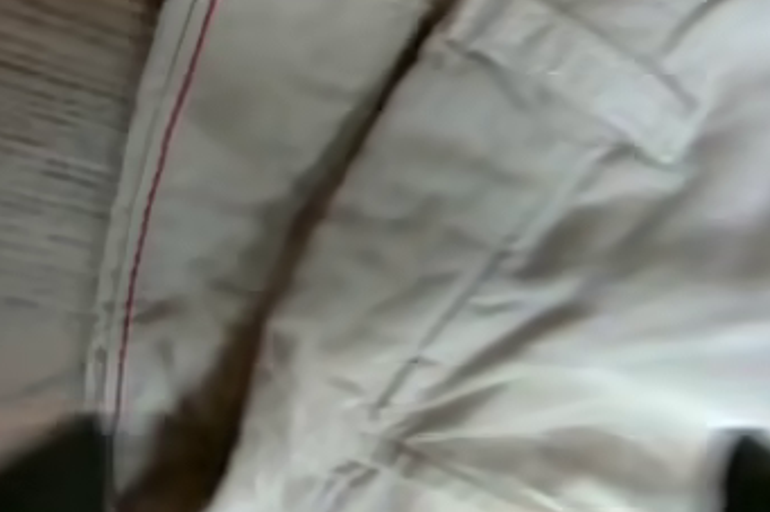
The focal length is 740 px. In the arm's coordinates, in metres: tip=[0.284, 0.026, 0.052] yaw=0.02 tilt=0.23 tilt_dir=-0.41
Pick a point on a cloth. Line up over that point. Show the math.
Cloth: pixel (737, 201)
Going straight down, the gripper lands at: (362, 244)
Error right in the image ≈ 0.077 m
Error up in the image ≈ 0.000 m
Image right, in the arm's axes = (cos(yaw), sin(yaw)) = (cos(0.02), sin(0.02)) = (1.000, 0.020)
Image up, in the arm's axes = (-sin(yaw), cos(yaw)) = (-0.020, 1.000)
Move = error right * image right + error up * image up = 0.077 * (1.000, 0.020) + 0.000 * (-0.020, 1.000) = (0.077, 0.002) m
Goal = tip + move = (0.284, 0.026) + (0.077, 0.002) = (0.361, 0.028) m
Length of the move = sqrt(0.077^2 + 0.002^2) = 0.077 m
Lined up to begin with (within 0.02 m)? 0.077 >= 0.02, so no
